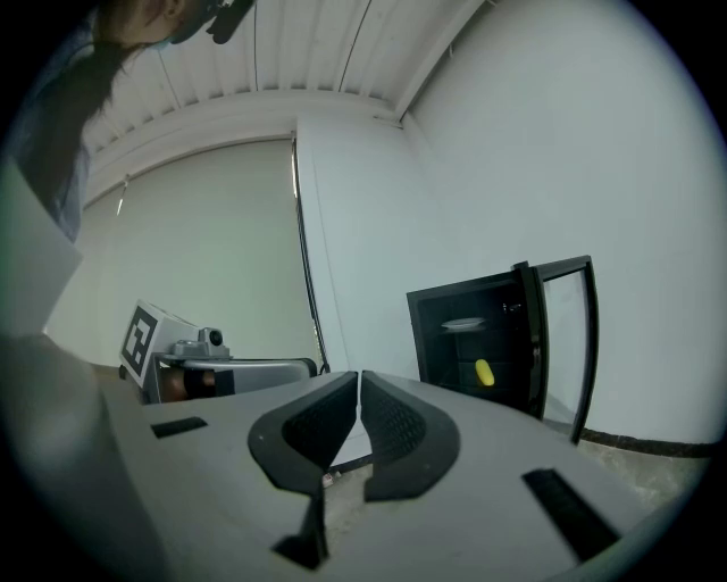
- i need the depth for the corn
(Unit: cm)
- 52.4 cm
